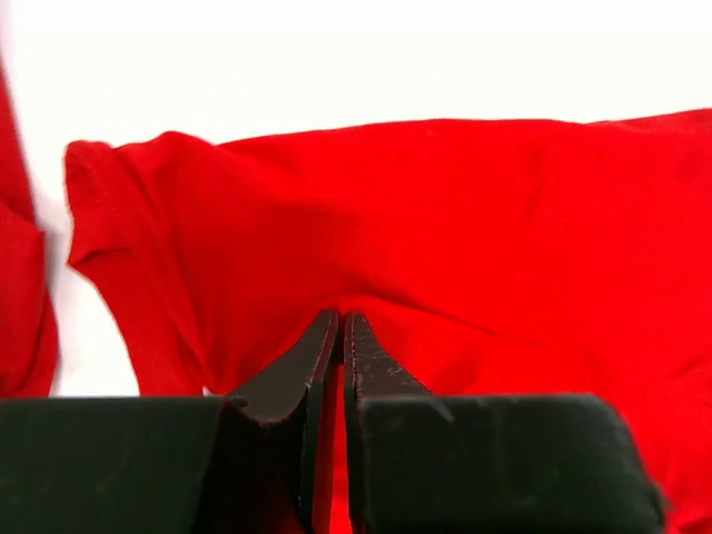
depth reading for the surface at (102, 335)	0.19 m.
the surface at (389, 184) distance from lens	0.15 m.
the surface at (42, 392)–the surface at (11, 418) distance	0.20 m.
farther item, the surface at (11, 418) vs the surface at (23, 116)	The surface at (23, 116).
Distance (the surface at (322, 231), the surface at (102, 335))	0.11 m.
distance from camera to the surface at (276, 200)	0.15 m.
measured depth of the surface at (42, 392)	0.19 m.
